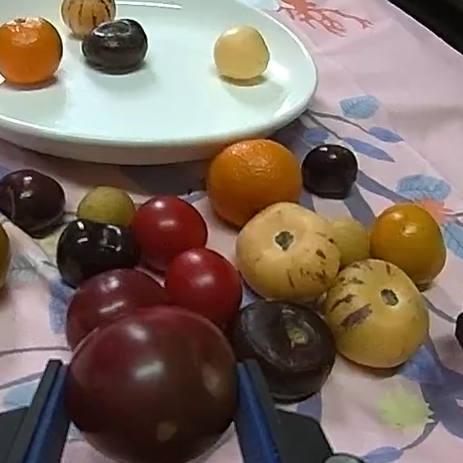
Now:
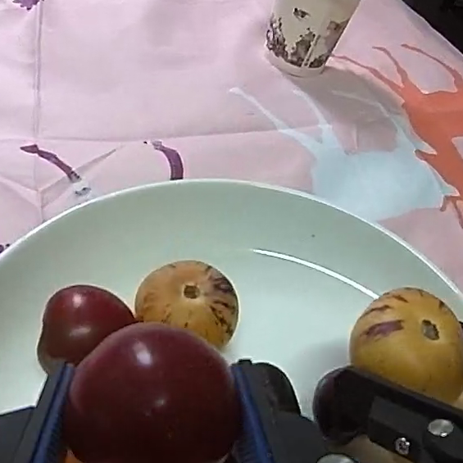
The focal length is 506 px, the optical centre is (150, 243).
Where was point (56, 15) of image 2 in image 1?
out of view
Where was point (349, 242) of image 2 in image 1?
[192, 0]
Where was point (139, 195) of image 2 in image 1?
out of view
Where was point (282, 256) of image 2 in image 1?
[152, 9]
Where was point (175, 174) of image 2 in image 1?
out of view
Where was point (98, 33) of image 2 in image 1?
out of view
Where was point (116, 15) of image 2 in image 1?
out of view
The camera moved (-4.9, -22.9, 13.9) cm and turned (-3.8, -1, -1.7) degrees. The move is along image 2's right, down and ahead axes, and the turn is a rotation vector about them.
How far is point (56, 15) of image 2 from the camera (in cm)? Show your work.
Match in image 1: out of view, so can't triangulate
Depth by eye ≈ 39.4 cm
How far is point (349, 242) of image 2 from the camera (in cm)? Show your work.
Match in image 1: (192, 0)
Lens distortion: too large to triangulate
Depth by eye ≈ 23.5 cm
